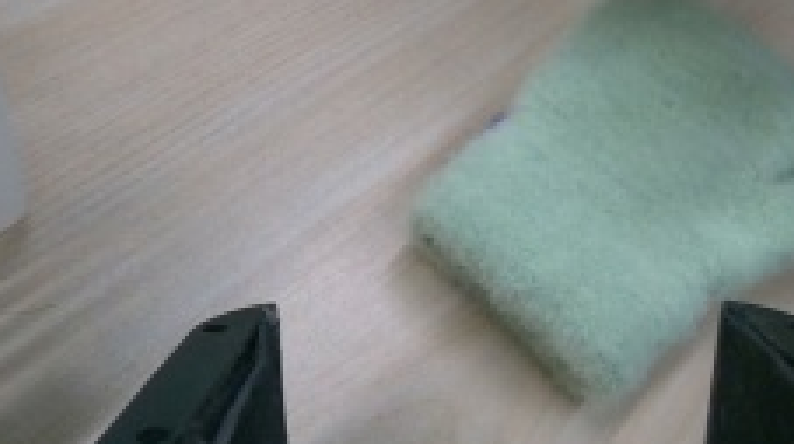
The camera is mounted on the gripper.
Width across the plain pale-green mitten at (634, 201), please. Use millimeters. 66 millimeters.
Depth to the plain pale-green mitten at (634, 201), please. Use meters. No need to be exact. 0.16 meters.
